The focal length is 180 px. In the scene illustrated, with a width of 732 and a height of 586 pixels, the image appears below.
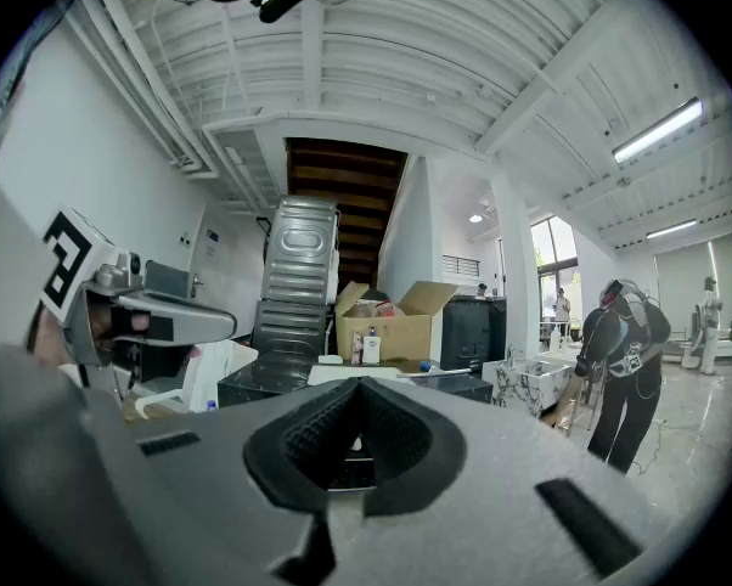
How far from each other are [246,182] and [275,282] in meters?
1.770

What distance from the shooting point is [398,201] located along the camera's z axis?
2.296 meters

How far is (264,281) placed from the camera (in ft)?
3.847

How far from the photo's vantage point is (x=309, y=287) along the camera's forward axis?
48.69 inches

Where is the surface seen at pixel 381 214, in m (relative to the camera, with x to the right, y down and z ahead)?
(0.201, -1.012, 2.246)

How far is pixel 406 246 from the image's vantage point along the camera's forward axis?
6.347 feet

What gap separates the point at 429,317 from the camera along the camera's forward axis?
3.504 feet

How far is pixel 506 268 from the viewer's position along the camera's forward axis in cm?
152.7

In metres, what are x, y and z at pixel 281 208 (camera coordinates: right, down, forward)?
(-0.641, -0.644, 1.238)

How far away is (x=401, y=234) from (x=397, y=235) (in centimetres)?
18.6

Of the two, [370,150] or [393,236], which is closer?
[370,150]

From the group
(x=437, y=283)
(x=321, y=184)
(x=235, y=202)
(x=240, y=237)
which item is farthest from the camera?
(x=240, y=237)

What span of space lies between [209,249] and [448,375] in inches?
125.71

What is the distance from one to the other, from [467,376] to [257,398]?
817 mm

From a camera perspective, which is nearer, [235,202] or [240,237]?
[235,202]

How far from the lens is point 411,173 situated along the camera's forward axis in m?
1.854

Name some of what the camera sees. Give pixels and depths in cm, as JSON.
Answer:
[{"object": "thin bar", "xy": [449, 372], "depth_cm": 76.4}]

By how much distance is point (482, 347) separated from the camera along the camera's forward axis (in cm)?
149.7
